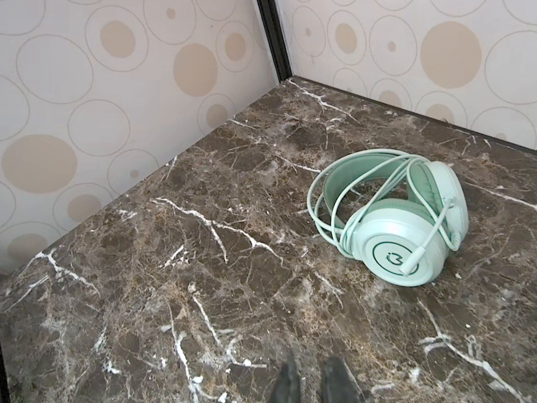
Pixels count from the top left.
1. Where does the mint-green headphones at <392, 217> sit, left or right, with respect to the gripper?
Right for the mint-green headphones at <392, 217>.
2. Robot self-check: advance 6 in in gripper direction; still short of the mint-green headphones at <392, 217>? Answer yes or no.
yes
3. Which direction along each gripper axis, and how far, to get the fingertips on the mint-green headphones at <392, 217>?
Shift 3.5 in right, 3.4 in down and 8.9 in forward.
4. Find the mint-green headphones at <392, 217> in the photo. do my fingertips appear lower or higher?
In the photo, the fingertips appear lower than the mint-green headphones at <392, 217>.
